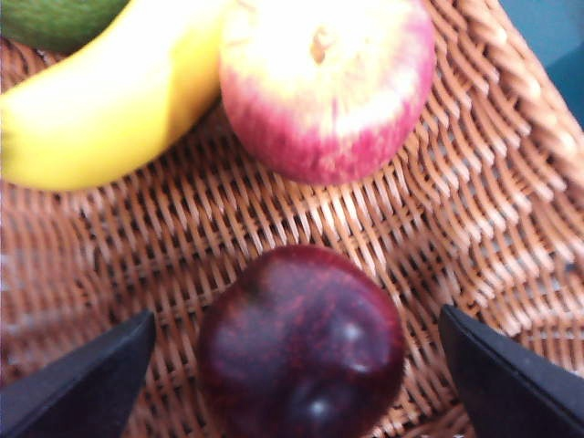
Distance of the surface at (128, 314) relative to the wicker basket at (510, 229) in centimeters?
=> Roughly 14.4 centimetres.
Distance of the surface at (471, 399) relative to the surface at (132, 235) in centimeters?
=> Roughly 13.3 centimetres.
Distance of the surface at (283, 142) relative to the surface at (399, 157) in centimeters?
=> Roughly 7.5 centimetres.
Distance of the surface at (36, 141) relative to the surface at (497, 175) in centimeters?
=> Roughly 14.5 centimetres.
So how far away from us is the wicker basket at (510, 229) in this picture in centimeters?
=> Roughly 14.6 centimetres.
Work out how far the surface at (497, 175) is from the camera's viewpoint. (Unit: centimeters)
=> Roughly 14.6 centimetres.
Please report the distance between the lens and the surface at (132, 235). (Unit: centimeters)
=> Roughly 16.8 centimetres.
